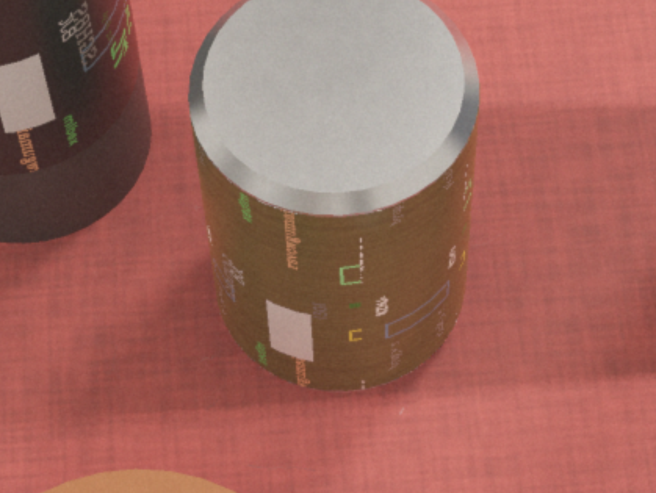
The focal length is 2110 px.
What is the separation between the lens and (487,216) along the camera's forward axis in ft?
2.094

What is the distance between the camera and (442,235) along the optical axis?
1.810 ft

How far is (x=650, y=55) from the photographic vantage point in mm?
666

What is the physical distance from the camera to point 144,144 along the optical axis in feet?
2.113

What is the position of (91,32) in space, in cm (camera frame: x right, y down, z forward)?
(-6.4, -5.8, 56.8)

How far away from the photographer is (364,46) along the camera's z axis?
1.761 ft

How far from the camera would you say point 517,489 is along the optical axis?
595 millimetres

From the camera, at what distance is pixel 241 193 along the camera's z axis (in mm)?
524

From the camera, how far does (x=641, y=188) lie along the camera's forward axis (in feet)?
2.106
